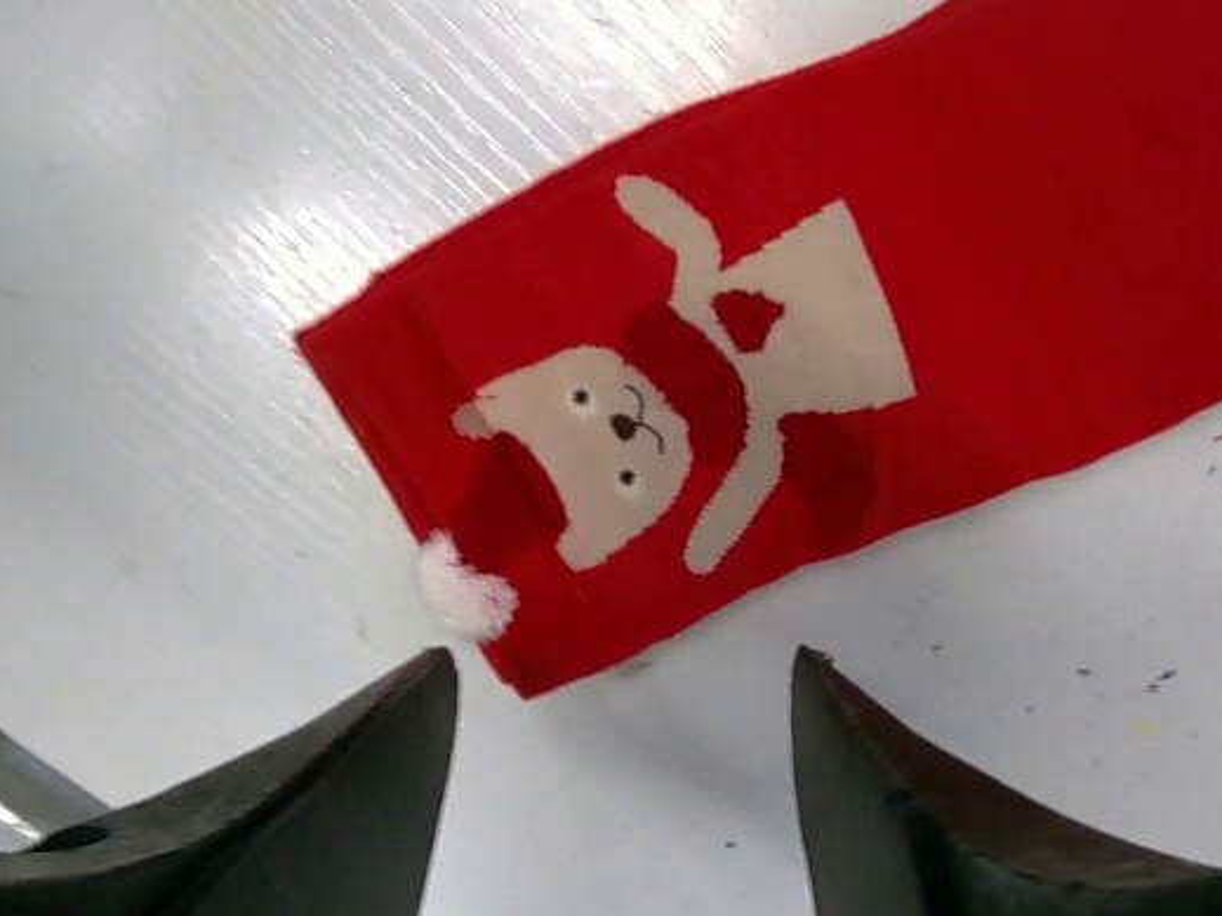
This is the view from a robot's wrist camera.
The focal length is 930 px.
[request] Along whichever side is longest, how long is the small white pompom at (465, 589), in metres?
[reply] approximately 0.022 metres
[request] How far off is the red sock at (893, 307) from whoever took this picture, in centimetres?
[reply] approximately 16.0 centimetres
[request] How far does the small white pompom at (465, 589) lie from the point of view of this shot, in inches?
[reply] approximately 6.9 inches
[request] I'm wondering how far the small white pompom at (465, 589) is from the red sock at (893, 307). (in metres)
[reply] approximately 0.093 metres
